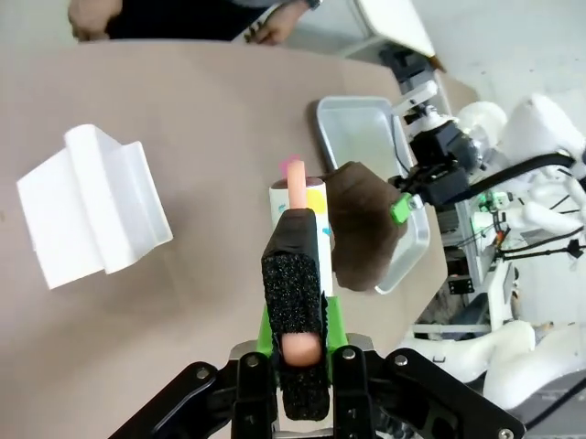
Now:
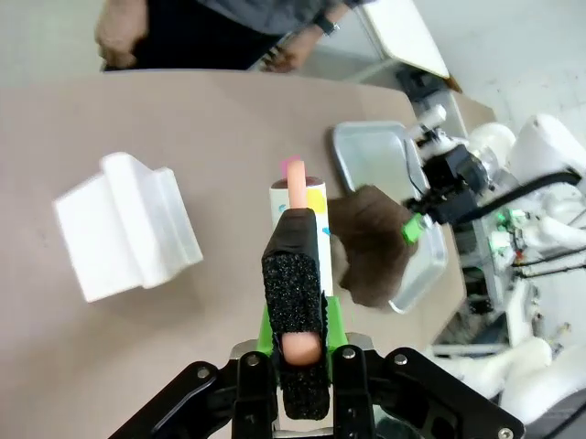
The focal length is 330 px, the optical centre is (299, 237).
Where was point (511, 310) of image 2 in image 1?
[492, 291]
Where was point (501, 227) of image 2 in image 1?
[484, 208]
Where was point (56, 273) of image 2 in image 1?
[19, 259]
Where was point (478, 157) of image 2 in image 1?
[469, 135]
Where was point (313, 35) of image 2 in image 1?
[297, 10]
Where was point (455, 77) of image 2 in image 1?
[440, 57]
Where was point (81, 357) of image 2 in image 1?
[49, 349]
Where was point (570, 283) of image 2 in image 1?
[550, 265]
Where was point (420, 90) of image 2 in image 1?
[404, 70]
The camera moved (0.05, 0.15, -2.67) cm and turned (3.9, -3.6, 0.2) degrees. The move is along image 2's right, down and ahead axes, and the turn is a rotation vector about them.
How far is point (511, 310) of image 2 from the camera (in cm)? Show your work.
In image 1: (492, 291)
Lens distortion: too large to triangulate
Depth by eye ≈ 172.8 cm
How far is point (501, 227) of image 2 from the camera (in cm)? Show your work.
In image 1: (484, 208)
Lens distortion: too large to triangulate
Depth by eye ≈ 184.6 cm
